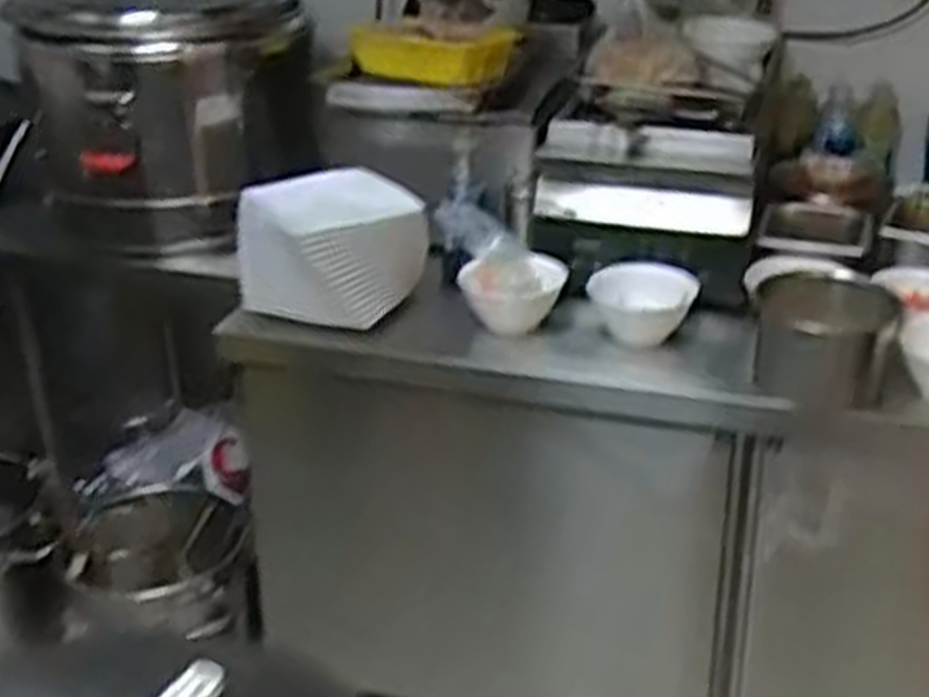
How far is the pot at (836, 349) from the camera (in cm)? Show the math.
Endpoints: (753, 309), (902, 309)
Real size ~ 19.2 cm
Size in the image = 902 - 753 = 149 px
Focal length ~ 1190 px
Distance = focal length * real size / size in the image = 1190 * 19.2 / 149 = 153.3 cm
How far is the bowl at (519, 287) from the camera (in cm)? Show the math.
Endpoints: (458, 271), (551, 311)
Real size ~ 14.3 cm
Size in the image = sqrt((551 - 458)**2 + (311 - 271)**2) = 101 px
Distance = focal length * real size / size in the image = 1190 * 14.3 / 101 = 168.5 cm
